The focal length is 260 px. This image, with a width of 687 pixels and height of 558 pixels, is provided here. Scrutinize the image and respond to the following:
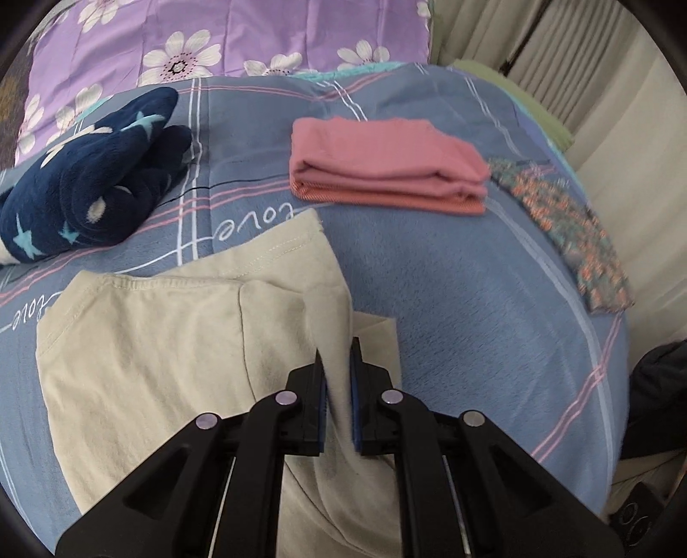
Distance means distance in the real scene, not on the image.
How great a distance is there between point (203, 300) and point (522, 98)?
0.972 meters

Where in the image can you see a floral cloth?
(571, 232)

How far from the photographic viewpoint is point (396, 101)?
0.437 m

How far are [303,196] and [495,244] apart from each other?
18.4 centimetres

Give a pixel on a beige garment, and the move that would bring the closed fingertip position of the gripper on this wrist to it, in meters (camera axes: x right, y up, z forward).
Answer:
(150,343), offset (-0.113, -0.004, -0.007)

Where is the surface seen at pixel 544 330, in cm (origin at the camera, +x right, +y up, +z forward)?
(18.0, -4.6, 17.9)

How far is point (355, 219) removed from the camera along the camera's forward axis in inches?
8.18

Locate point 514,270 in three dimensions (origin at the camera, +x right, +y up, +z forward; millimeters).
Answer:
(163, 8, 209)

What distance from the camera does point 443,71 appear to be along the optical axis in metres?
0.479

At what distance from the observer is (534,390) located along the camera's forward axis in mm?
153

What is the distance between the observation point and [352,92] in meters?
0.455

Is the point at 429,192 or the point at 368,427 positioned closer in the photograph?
the point at 368,427

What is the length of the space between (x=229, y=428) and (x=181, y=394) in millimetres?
72

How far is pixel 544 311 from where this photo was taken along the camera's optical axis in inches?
7.40

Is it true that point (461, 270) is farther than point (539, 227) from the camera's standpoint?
No

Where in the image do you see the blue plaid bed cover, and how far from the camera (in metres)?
[472,322], 0.175 metres

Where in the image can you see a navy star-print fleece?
[86,193]

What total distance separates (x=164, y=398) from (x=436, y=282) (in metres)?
0.196

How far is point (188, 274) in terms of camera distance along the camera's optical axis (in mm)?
149

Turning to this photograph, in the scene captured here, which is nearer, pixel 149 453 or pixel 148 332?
pixel 149 453

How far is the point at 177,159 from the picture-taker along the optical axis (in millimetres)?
234
